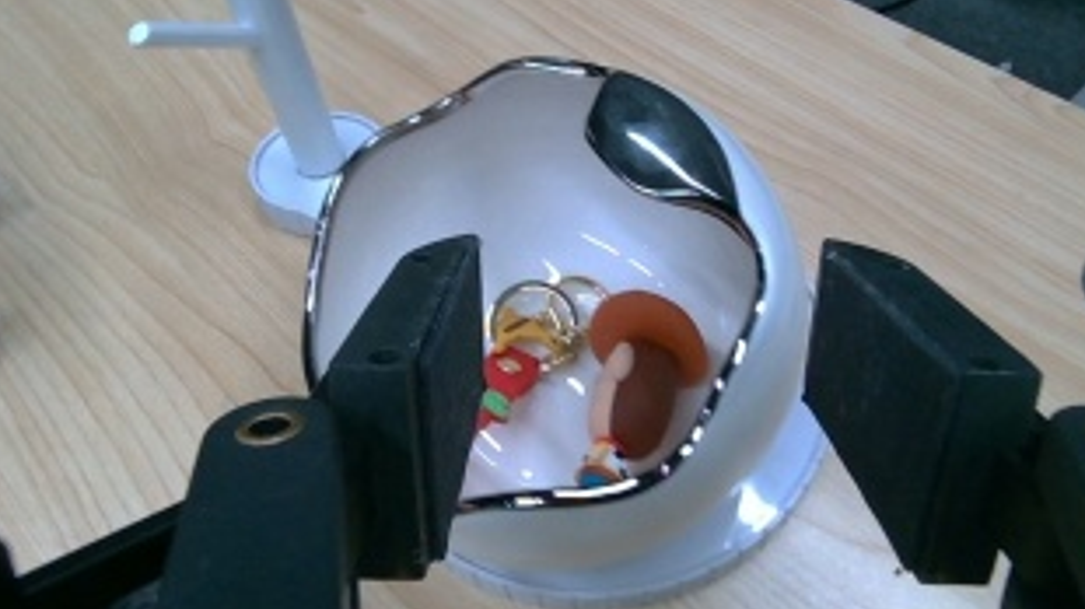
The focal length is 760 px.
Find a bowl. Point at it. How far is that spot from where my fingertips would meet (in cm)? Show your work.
Where the fingertips would meet: pixel (646, 331), depth ~ 11.2 cm
Bowl: pixel (565, 159), depth ~ 23.5 cm
Forward = object depth - fingertip depth = 23.5 - 11.2 = 12.3 cm
Right of the fingertips ~ -1.5 cm
Down from the fingertips ~ -4.4 cm
Total distance = sqrt(forward**2 + right**2 + down**2) = sqrt(12.3**2 + (-1.5)**2 + (-4.4)**2) = 13.1 cm
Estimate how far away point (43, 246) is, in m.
0.313
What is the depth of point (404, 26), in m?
0.391
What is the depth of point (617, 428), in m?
0.204
